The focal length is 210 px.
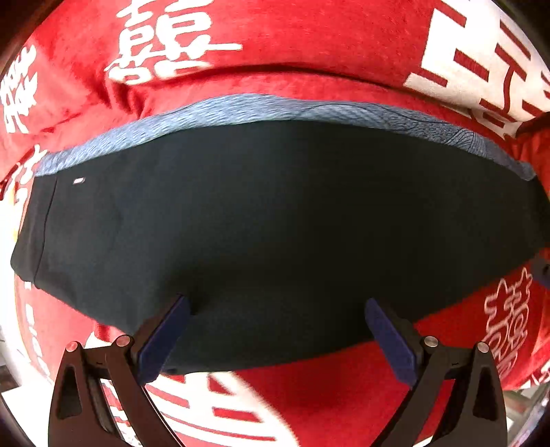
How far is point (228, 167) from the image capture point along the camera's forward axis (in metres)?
0.131

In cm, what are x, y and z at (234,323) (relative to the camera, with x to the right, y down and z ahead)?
(-2.3, 5.0, 11.1)

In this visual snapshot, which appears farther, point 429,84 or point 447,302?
point 429,84

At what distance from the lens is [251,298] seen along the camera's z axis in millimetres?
114

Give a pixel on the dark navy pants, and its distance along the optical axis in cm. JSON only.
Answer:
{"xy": [275, 220], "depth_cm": 12.5}

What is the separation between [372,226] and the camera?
124 mm

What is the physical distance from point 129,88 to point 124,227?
19.9 centimetres

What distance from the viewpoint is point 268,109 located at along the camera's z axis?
0.132 metres

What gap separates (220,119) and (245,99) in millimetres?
24

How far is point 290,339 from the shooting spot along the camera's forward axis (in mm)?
110

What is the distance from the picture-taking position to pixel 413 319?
0.110m

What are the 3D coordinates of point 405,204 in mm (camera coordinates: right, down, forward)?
(90, -21, 127)

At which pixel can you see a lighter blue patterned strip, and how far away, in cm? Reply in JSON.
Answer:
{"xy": [241, 110], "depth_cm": 13.2}

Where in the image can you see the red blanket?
(309, 41)

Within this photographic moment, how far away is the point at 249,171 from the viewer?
0.131 metres

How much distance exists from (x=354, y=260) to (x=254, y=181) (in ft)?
0.255

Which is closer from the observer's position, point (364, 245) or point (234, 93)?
point (364, 245)

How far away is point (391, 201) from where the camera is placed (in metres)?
0.128

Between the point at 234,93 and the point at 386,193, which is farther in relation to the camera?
the point at 234,93

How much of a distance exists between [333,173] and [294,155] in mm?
28
